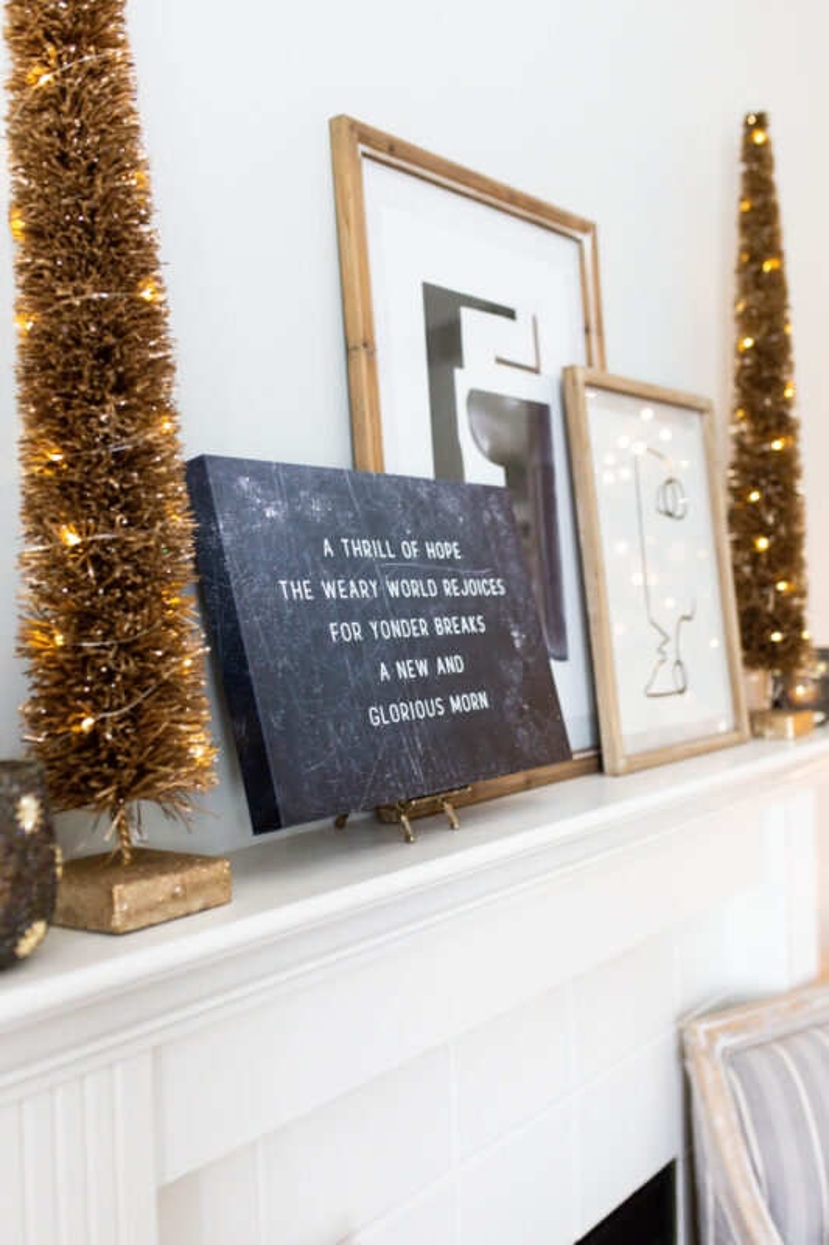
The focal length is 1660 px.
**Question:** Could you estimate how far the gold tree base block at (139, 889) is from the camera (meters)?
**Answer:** 0.956 meters

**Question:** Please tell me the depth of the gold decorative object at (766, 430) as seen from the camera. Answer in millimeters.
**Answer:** 1638 millimeters

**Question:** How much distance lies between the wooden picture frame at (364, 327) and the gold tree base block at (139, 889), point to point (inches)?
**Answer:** 18.7 inches

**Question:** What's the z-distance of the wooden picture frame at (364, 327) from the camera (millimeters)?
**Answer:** 1226 millimeters

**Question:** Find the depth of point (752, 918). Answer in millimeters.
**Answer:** 1605 millimeters

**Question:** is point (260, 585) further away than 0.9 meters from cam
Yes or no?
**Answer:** yes

